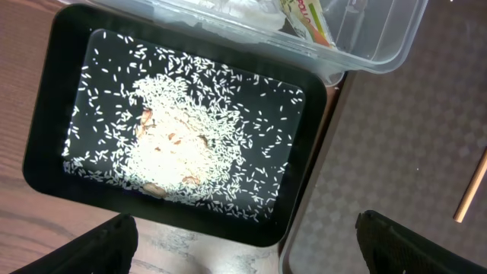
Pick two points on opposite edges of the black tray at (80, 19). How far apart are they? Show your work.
Actual span ≈ 19.6 cm
Opposite edges: (152, 219), (197, 38)
Apparent span = sqrt((197 - 152)^2 + (219 - 38)^2) = 187 px
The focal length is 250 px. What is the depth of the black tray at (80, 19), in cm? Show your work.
Distance = focal length * actual span / apparent span = 250 * 19.6 / 187 = 26.2 cm
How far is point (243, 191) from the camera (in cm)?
29.2
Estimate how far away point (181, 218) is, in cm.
27.4
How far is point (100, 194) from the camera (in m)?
0.272
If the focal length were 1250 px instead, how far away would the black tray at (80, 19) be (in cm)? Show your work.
Distance = focal length * actual span / apparent span = 1250 * 19.6 / 187 = 131.0 cm
